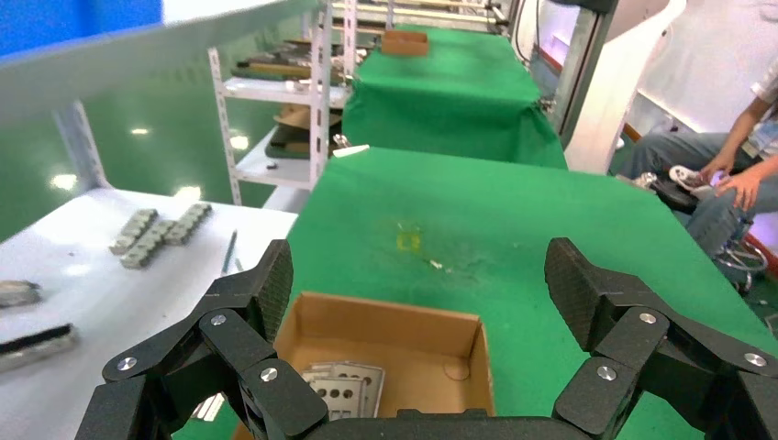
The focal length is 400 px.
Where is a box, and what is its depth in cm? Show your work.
Pixel: (406, 43)
Opposite edges: (382, 43), (427, 43)
Size in the image = 427 - 382 = 45 px
True size ≈ 17.7 cm
Depth = focal length * true size / size in the image = 400 * 17.7 / 45 = 157.3 cm
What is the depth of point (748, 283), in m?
1.776
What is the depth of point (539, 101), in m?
1.180
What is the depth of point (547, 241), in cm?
57.4
